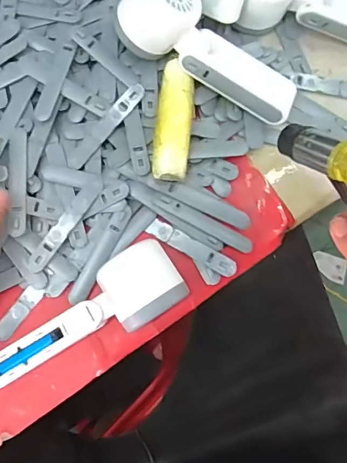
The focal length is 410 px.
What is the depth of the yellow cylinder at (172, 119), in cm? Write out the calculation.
Edges: (178, 58), (163, 180)
Actual size ~ 10.6 cm
Size in the image = sqrt((178 - 163)**2 + (180 - 58)**2) = 123 px
Depth = focal length * actual size / size in the image = 410 * 10.6 / 123 = 35.3 cm
